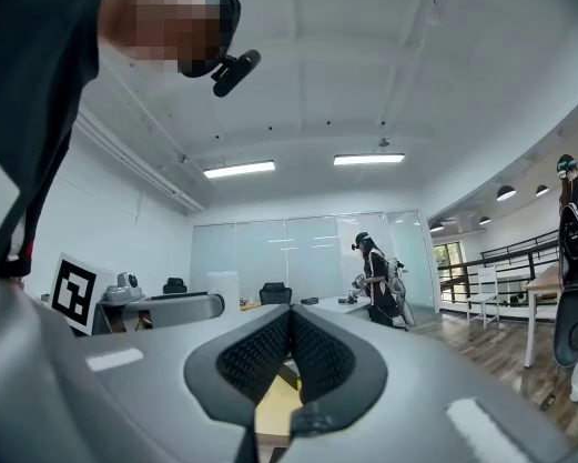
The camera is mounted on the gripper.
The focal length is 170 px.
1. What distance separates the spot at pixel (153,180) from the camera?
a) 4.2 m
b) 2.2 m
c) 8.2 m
b
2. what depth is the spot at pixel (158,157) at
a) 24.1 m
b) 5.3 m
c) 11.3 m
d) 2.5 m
d
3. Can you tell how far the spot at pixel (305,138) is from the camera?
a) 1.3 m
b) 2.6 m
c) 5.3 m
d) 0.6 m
b
